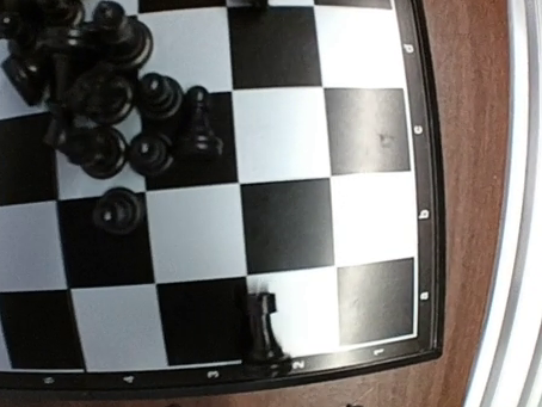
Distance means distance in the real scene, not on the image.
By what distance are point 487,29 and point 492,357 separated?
0.527 ft

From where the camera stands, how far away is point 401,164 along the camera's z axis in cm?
14.2

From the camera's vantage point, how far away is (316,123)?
0.448 feet

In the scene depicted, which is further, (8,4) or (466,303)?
(466,303)

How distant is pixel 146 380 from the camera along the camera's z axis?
5.25 inches

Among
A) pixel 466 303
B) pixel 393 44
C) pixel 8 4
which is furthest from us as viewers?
pixel 466 303

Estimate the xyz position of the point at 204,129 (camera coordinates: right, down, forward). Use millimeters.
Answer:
(-21, -23, 123)

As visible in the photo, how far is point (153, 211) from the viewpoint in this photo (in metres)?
0.131

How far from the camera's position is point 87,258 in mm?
128

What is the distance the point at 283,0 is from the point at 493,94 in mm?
107

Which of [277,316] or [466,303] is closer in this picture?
[277,316]

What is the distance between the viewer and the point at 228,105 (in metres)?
0.132

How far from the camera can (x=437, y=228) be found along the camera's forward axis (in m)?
0.144

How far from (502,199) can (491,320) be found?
0.058m

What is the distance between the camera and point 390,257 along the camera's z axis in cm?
14.3

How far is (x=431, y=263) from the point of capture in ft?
0.477

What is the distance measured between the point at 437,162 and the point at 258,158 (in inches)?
2.69

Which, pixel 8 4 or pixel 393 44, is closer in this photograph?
pixel 8 4

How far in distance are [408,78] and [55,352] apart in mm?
167

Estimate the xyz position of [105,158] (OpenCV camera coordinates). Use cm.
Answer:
(-5.3, -1.5, 12.1)

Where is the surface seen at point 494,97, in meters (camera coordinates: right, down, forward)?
(0.105, -0.050, 0.165)

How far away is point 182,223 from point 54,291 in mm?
54

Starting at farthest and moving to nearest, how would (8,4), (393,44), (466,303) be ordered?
(466,303), (393,44), (8,4)
